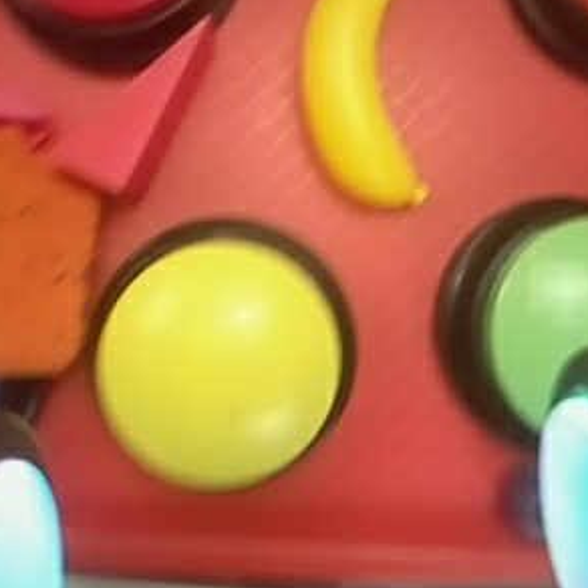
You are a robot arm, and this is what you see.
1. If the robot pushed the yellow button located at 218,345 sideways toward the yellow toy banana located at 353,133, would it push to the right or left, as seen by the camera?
right
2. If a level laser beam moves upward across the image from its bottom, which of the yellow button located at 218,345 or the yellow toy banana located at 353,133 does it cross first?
the yellow button
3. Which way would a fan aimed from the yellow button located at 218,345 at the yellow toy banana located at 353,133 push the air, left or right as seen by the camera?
right
